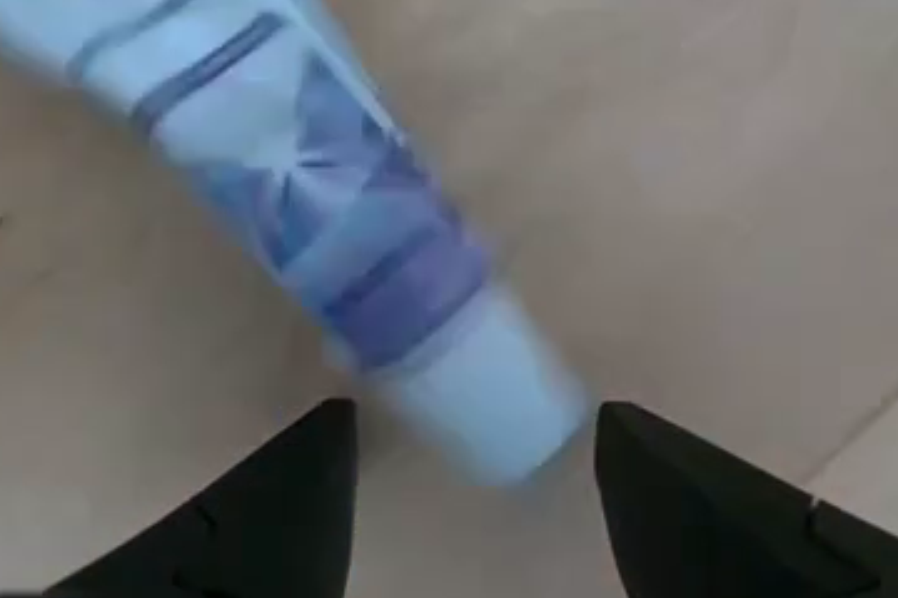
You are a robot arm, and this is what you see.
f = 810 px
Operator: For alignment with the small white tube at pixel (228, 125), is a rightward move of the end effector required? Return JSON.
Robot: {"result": false}
